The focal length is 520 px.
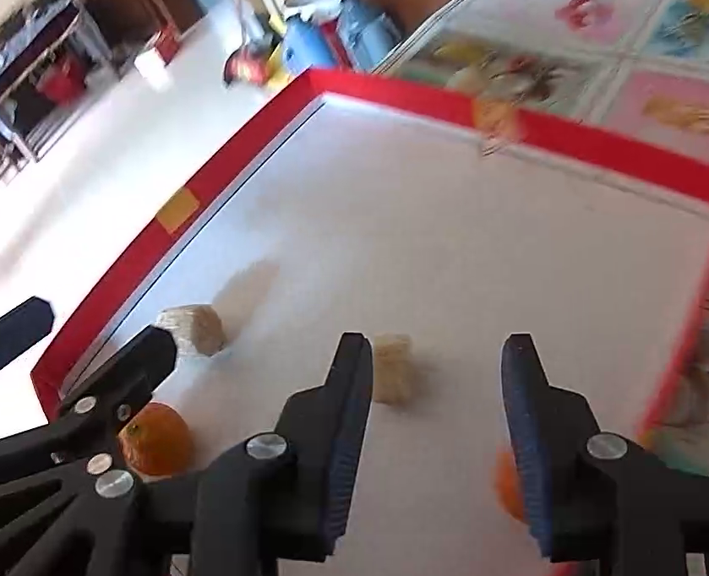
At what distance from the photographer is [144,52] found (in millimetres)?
2738

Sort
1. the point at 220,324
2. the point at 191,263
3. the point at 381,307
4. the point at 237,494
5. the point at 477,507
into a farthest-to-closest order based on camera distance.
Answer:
the point at 191,263 → the point at 220,324 → the point at 381,307 → the point at 477,507 → the point at 237,494

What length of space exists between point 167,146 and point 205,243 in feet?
6.63

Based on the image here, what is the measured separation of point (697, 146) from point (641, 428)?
0.15 metres

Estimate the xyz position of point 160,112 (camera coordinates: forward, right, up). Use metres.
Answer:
(2.360, -0.986, 0.826)

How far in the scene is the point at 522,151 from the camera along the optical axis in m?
0.23

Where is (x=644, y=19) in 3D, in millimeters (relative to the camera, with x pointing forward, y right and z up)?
(264, 183, 170)

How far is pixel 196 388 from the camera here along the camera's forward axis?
23.1cm

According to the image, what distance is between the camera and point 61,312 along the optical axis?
68.13 inches

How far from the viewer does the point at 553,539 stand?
66 millimetres

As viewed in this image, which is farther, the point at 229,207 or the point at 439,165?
the point at 229,207

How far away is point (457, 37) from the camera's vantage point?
0.32m

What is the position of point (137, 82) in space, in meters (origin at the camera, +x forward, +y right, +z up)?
(2.832, -1.379, 1.195)

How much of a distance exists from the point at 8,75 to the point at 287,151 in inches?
133.51

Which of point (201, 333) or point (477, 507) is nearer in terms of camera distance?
point (477, 507)

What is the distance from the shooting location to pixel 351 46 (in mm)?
1483

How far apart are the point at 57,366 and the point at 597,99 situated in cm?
33.3

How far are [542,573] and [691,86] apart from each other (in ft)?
0.80

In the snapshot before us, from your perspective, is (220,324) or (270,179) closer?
(220,324)

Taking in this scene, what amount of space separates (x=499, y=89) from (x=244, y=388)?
0.695ft

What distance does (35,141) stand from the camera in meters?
3.04

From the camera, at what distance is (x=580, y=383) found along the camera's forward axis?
0.17m

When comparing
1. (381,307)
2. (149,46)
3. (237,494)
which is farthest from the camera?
(149,46)
